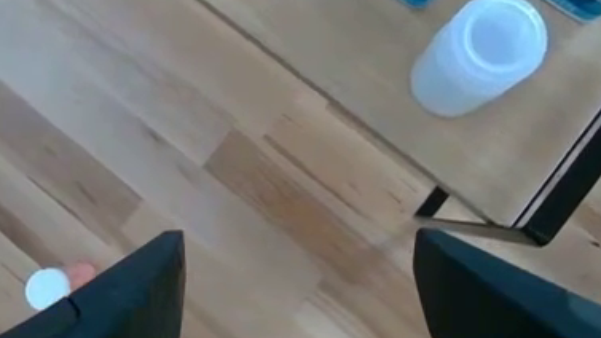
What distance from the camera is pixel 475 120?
0.233m

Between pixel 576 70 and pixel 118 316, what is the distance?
0.760 feet

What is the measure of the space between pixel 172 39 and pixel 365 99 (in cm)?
20.4

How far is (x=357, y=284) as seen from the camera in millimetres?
371

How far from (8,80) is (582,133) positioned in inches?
14.85

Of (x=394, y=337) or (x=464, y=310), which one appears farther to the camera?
(x=394, y=337)

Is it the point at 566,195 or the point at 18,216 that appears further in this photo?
the point at 18,216

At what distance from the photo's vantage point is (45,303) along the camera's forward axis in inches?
12.03

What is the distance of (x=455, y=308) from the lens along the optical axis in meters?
0.090

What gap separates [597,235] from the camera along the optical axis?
1.247 ft

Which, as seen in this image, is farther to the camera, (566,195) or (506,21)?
(566,195)

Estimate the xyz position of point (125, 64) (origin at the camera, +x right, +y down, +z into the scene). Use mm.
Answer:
(-132, -79, 377)

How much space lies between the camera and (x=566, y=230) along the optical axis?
1.245ft

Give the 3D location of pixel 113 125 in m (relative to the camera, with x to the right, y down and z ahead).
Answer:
(-0.139, -0.033, 0.374)

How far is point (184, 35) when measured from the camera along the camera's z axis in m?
0.380

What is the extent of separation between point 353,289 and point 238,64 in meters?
0.183

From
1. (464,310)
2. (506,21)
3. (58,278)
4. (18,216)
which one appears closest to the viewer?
(464,310)

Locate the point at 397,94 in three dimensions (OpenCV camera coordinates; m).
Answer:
(0.043, -0.033, 0.233)

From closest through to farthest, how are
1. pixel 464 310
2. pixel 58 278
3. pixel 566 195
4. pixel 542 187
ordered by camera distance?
pixel 464 310 → pixel 566 195 → pixel 542 187 → pixel 58 278

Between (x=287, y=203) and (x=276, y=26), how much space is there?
0.166 metres

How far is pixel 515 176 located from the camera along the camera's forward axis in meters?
0.231

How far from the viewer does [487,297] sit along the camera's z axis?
0.081 metres
